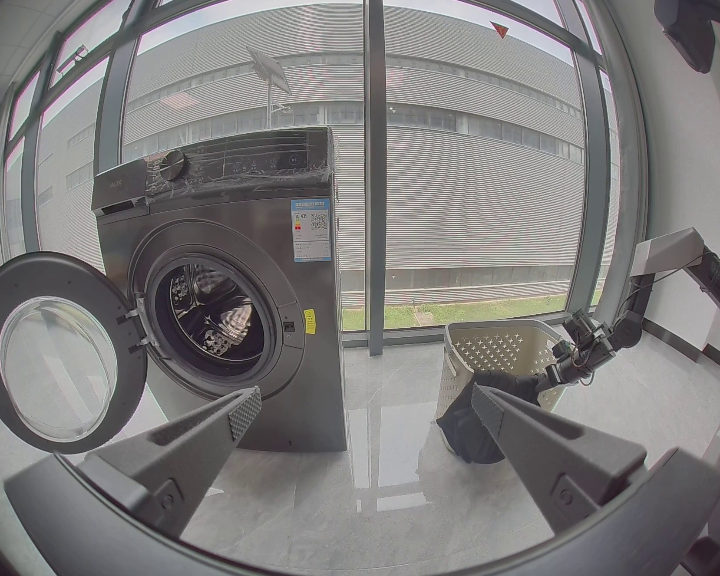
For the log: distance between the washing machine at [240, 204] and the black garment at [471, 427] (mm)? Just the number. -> 668
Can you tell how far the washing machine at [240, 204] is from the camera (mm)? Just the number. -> 352
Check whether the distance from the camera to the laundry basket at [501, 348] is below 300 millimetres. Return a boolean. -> False
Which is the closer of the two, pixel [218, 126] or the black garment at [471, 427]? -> black garment at [471, 427]
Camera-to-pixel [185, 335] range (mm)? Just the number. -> 519
